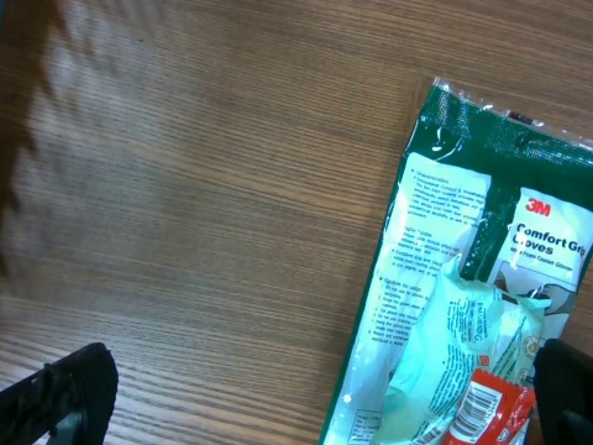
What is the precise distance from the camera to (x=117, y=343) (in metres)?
0.253

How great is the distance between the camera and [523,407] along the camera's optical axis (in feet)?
0.608

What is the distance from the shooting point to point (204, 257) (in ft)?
0.821

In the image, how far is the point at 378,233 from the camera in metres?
0.248

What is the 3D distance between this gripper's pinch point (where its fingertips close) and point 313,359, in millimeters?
164

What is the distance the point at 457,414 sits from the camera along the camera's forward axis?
0.193 meters

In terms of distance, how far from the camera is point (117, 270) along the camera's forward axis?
25.1 centimetres

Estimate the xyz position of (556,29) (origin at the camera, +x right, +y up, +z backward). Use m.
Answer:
(0.167, 0.124, -0.244)

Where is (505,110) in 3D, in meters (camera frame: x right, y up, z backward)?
(0.133, 0.071, -0.244)

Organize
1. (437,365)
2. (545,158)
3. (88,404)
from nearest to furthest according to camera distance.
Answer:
(88,404) → (437,365) → (545,158)

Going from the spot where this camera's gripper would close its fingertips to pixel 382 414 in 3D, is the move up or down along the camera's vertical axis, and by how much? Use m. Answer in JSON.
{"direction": "down", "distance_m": 0.078}

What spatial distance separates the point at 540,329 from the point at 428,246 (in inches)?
3.06

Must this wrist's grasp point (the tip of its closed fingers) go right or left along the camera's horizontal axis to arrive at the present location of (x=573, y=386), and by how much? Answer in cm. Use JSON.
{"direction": "right", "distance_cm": 4.9}

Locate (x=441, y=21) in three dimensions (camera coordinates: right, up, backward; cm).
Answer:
(9.1, 12.6, -24.5)

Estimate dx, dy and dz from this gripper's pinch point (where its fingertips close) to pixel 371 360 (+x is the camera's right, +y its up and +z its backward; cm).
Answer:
(3.8, -4.7, -13.9)

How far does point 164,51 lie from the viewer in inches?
9.74

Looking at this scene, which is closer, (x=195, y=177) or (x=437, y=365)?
(x=437, y=365)

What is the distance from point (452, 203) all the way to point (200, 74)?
170mm

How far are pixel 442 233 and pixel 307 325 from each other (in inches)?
3.96

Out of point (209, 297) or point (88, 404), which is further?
point (209, 297)

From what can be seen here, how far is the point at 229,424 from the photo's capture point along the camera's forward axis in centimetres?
25.3

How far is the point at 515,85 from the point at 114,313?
288 mm

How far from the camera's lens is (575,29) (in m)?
0.244

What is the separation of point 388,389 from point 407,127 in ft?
0.520

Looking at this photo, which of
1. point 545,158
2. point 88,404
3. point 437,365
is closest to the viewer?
point 88,404

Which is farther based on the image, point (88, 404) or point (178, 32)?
point (178, 32)

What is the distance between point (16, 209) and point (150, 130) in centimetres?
9.3
